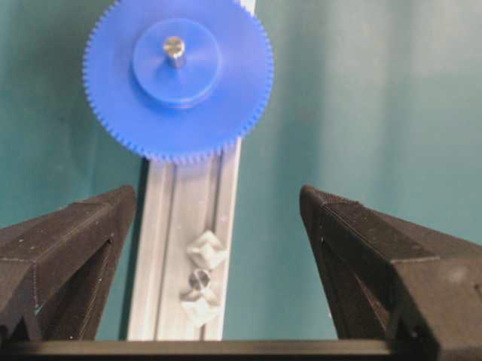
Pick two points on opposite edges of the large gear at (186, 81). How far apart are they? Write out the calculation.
Real size ≈ 12.5 cm
Endpoints: (84, 81), (273, 81)
Size in pixels = 273 − 84 = 189 px
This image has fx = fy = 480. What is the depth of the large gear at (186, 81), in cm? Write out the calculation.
Distance = focal length × real size ÷ size in pixels = 480 × 12.5 ÷ 189 = 31.7 cm
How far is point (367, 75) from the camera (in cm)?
37.5
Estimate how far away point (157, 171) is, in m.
0.33
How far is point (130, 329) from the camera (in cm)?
31.3
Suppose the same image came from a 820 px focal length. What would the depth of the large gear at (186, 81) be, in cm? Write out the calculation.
Distance = focal length × real size ÷ size in pixels = 820 × 12.5 ÷ 189 = 54.2 cm
